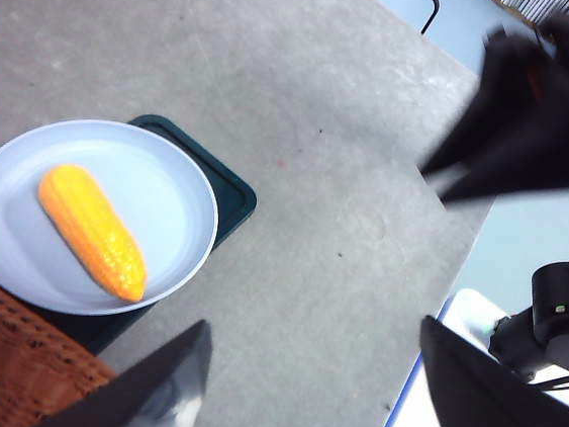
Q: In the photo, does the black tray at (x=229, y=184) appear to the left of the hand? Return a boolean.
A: true
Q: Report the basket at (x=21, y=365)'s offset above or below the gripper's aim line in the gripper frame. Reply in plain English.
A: 131 mm down in the wrist view.
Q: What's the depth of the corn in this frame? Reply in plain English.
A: Estimated at 393 mm.
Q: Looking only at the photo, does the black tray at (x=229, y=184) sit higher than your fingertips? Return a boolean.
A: True.
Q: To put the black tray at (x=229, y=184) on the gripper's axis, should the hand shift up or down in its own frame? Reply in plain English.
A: The gripper should go down.
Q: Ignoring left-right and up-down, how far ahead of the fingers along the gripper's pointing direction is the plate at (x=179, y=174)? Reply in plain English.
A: The plate is 368 mm ahead.
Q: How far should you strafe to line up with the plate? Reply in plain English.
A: Roughly 147 mm to the left.
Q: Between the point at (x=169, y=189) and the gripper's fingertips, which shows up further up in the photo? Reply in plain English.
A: In the photo, the point at (x=169, y=189) appears further up.
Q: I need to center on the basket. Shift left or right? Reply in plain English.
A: Left!
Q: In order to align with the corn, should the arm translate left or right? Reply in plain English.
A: Left, no doubt.
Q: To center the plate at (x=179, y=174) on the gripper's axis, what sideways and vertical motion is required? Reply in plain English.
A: Shift 147 mm to the left and 54 mm down.
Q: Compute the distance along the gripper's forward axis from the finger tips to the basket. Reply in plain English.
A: I'd say 153 mm.
